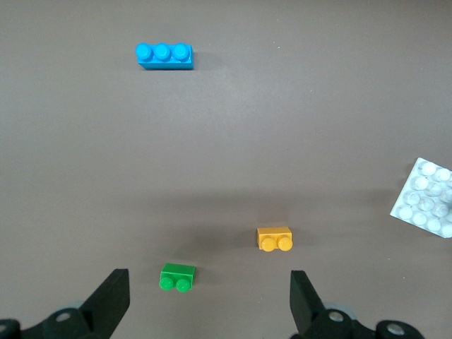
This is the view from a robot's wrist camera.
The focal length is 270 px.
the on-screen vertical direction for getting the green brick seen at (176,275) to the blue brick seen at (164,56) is up
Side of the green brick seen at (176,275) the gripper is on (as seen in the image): right
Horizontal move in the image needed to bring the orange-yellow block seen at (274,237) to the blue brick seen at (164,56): left.
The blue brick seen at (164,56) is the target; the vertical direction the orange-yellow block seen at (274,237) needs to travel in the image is up.
